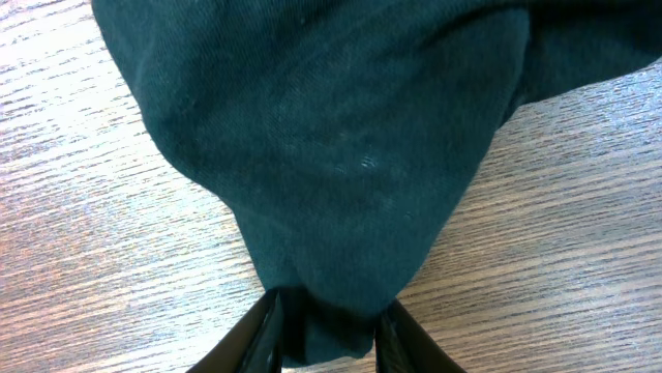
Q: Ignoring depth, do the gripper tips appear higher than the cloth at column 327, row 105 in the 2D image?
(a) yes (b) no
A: b
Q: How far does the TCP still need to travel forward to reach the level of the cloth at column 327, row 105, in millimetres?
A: 7 mm.
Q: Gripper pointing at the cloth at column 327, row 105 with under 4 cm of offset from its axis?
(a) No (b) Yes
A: a
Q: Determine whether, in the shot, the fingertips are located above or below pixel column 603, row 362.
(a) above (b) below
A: a
